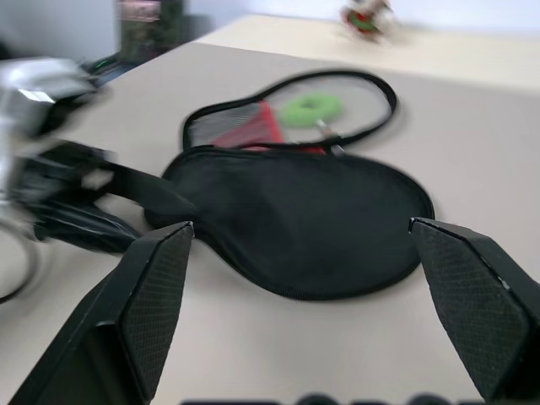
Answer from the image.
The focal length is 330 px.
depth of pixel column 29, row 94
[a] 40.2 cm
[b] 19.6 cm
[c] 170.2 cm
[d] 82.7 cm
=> b
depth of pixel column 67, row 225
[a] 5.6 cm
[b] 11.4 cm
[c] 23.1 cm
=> c
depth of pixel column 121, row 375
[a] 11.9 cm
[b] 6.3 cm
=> b
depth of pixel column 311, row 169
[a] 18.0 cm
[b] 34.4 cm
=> b
